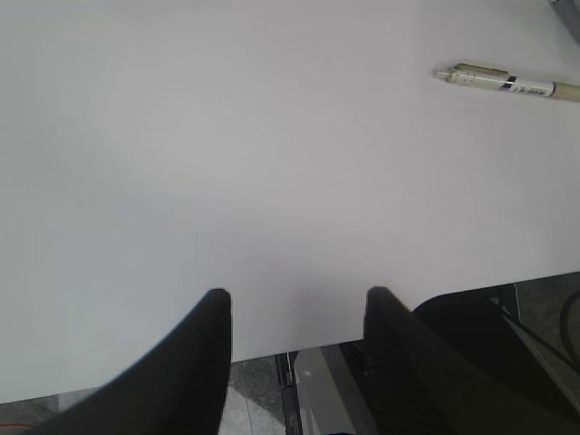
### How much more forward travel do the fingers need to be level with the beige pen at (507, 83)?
25.8 cm.

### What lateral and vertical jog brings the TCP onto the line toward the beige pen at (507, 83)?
16.4 cm right and 3.4 cm up.

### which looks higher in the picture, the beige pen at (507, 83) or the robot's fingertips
The beige pen at (507, 83).

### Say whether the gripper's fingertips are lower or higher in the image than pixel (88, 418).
Higher.

